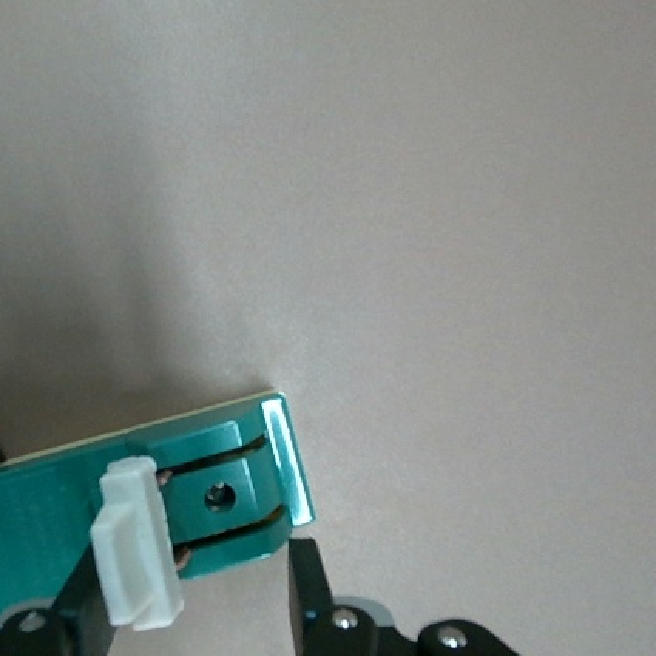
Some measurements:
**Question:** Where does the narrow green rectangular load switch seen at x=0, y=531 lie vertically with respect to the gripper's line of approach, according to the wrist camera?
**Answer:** 0.3 in up.

